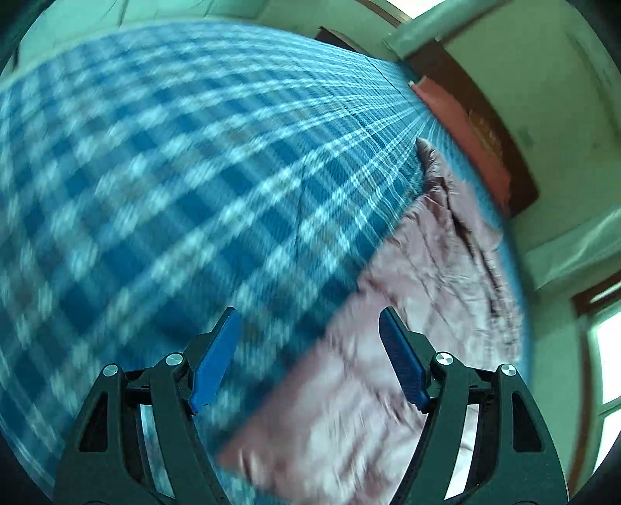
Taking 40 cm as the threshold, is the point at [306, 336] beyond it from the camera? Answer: no
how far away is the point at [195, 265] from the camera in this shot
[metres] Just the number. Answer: 0.133
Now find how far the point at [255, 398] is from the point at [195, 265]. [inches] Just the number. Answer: 3.4
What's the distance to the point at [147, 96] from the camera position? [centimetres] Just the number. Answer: 14.6
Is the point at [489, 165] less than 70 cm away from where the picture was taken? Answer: no
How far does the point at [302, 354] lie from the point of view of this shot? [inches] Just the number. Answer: 5.8
